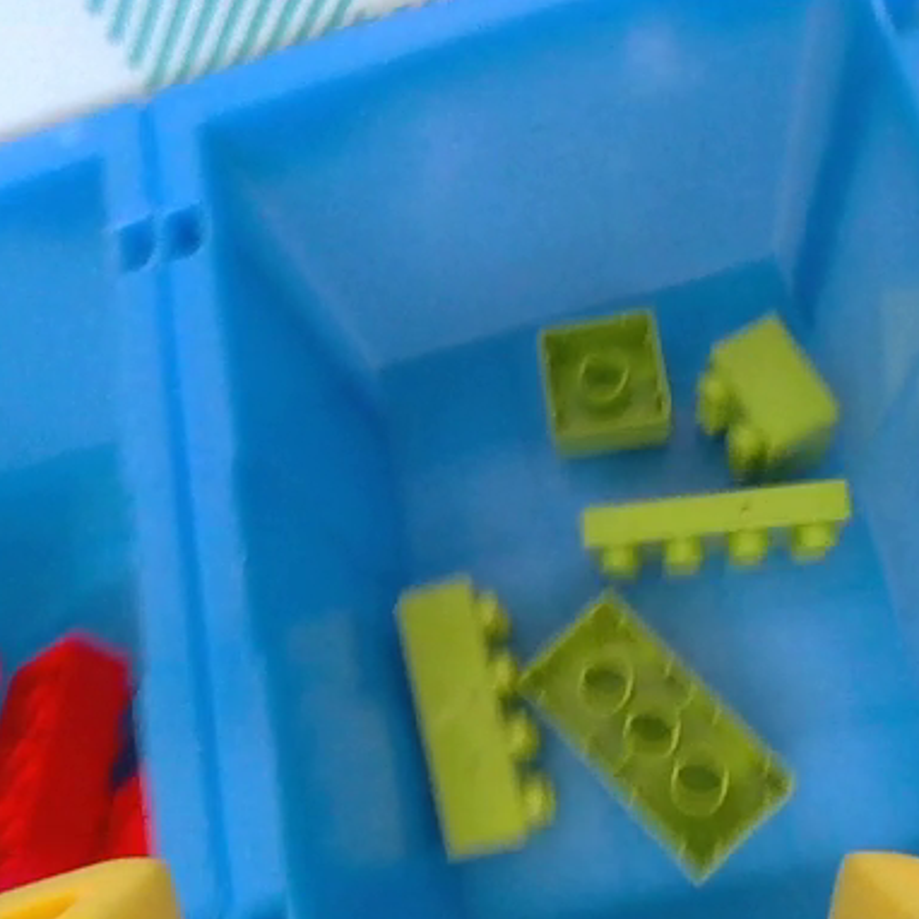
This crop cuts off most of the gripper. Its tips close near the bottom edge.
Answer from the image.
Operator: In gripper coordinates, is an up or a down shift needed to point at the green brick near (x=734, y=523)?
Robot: down
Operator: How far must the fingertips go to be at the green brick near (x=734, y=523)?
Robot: approx. 6.1 inches
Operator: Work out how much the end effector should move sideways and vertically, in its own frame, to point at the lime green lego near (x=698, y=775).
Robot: right: 1.9 inches / down: 3.0 inches
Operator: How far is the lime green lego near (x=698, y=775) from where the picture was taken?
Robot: approx. 8.9 inches
